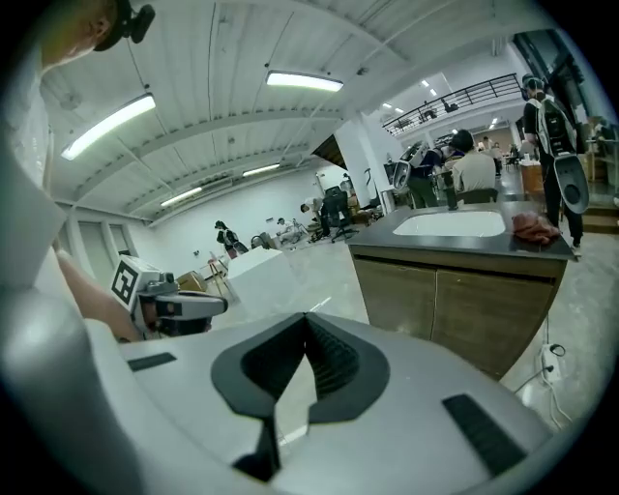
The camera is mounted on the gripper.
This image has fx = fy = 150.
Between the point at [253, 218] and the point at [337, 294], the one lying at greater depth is the point at [253, 218].
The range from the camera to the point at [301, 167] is 16.3 ft.
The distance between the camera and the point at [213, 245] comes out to 13.3 ft.
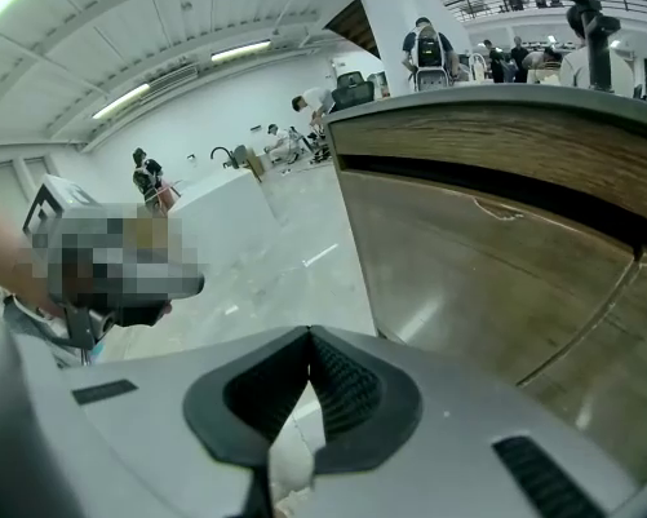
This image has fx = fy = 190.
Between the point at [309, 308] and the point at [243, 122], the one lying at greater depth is the point at [243, 122].
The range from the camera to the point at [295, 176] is 9.6 ft.
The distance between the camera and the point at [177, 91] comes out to 7.8 ft.
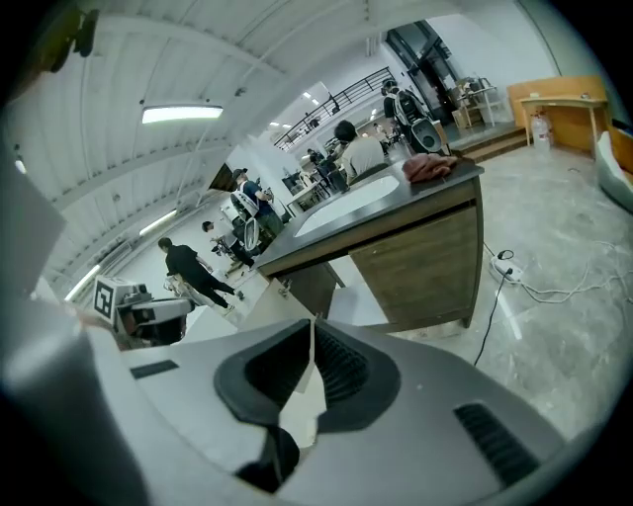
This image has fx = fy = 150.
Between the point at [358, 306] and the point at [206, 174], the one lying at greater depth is the point at [206, 174].
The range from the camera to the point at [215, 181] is 12.7 ft.
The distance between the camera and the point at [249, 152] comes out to 9.3 ft.
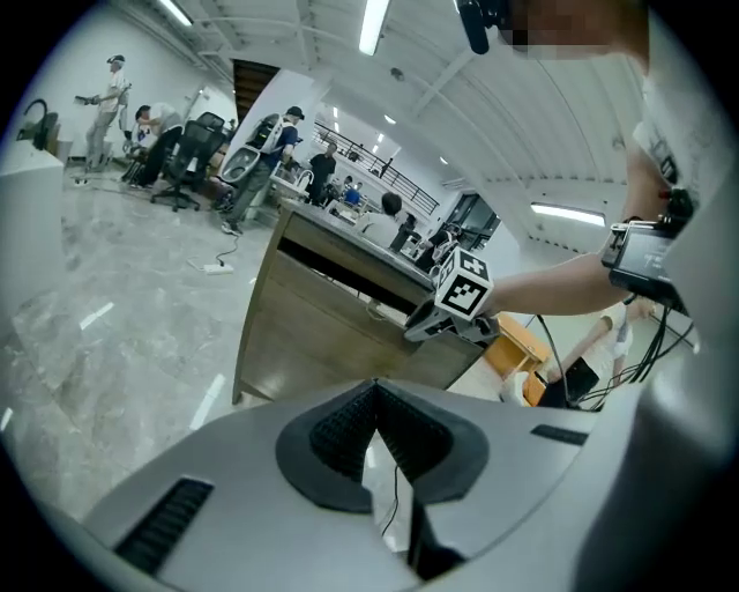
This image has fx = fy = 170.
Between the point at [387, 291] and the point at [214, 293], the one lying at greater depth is the point at [214, 293].
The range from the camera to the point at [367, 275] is 1.3 ft.
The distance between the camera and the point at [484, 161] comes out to 7.4 ft.
